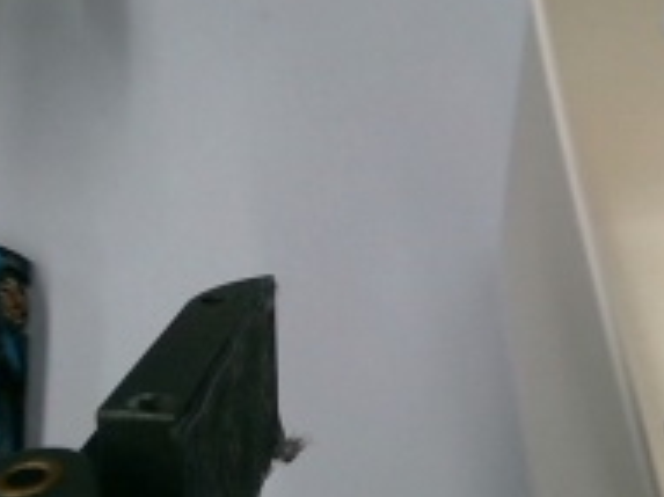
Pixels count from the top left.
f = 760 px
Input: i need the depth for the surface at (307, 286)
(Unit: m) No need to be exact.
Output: The distance from the camera to the surface at (307, 286) is 0.28 metres.
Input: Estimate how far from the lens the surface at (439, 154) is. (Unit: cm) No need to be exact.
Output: From the viewpoint of this photo, the surface at (439, 154) is 30 centimetres away.
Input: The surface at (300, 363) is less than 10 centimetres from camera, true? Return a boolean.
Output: false
